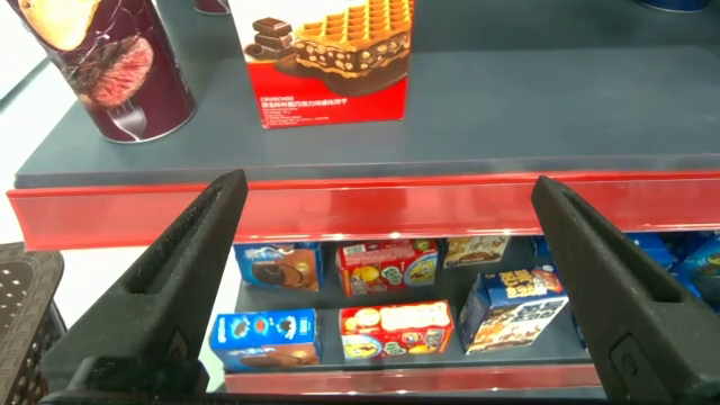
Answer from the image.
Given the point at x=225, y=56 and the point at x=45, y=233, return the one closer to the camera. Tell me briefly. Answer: Closer: the point at x=45, y=233
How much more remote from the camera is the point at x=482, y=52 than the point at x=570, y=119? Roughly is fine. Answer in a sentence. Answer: That's about 6 cm.
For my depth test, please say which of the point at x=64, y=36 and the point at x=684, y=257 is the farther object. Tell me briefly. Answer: The point at x=684, y=257.
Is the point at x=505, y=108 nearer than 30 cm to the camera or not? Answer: yes
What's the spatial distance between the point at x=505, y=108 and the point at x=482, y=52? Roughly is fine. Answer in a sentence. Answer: I'd say 8 cm.
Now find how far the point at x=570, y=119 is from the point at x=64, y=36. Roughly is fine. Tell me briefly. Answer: About 31 cm, straight-line.
